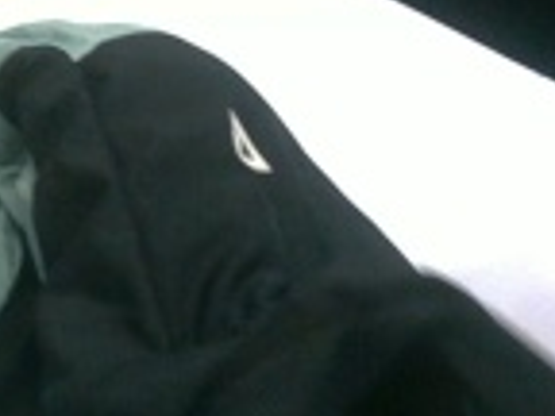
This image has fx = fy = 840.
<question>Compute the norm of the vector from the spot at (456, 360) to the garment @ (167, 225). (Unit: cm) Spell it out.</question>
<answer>nine centimetres</answer>
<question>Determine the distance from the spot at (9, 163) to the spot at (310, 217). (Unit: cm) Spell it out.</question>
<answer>twelve centimetres</answer>
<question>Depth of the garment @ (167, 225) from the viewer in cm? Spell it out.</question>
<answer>twenty-four centimetres</answer>
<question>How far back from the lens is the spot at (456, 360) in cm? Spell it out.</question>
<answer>twenty-two centimetres</answer>
